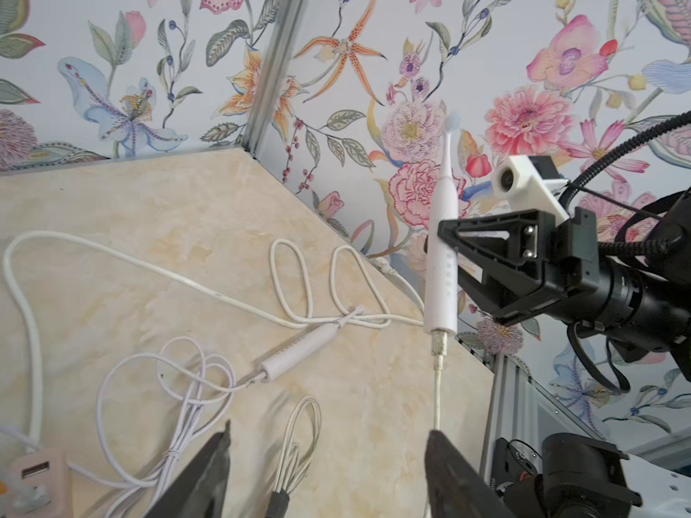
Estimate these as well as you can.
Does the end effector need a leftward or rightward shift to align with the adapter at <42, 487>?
Left
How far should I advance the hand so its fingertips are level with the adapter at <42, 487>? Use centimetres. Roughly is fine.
About 5 centimetres
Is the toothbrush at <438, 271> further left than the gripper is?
No
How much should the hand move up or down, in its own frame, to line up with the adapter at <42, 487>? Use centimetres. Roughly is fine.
11 centimetres down
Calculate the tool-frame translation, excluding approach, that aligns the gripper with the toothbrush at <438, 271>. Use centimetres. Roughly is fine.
8 centimetres to the right / 2 centimetres down
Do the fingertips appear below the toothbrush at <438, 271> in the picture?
Yes
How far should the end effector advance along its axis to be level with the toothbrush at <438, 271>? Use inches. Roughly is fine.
About 6 inches
